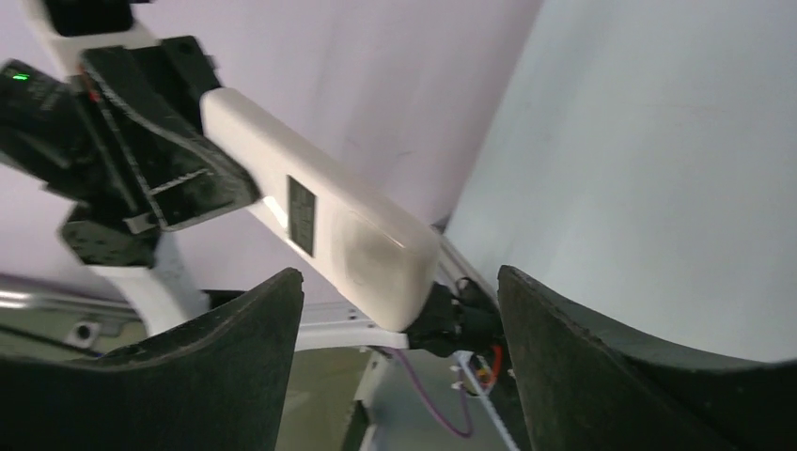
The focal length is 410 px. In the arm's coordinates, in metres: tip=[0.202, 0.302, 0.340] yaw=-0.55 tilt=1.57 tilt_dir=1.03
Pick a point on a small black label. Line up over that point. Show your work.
Small black label: pixel (300, 196)
Where the gripper would land: (400, 273)
Error right in the picture ≈ -0.010 m
Error up in the picture ≈ 0.030 m
Picture right, in the arm's axes = (cos(yaw), sin(yaw)) = (cos(-0.55), sin(-0.55)) = (0.853, -0.523)
Picture up, in the arm's axes = (-sin(yaw), cos(yaw)) = (0.523, 0.853)
Move = error right × picture right + error up × picture up = -0.010 × (0.853, -0.523) + 0.030 × (0.523, 0.853) = (0.007, 0.031) m
New position = tip + move = (0.202, 0.302) + (0.007, 0.031) = (0.209, 0.333) m
Length of the move = √(0.007² + 0.031²) = 0.032 m
Lined up before the move (within 0.02 m)? 0.032 ≥ 0.02, so no
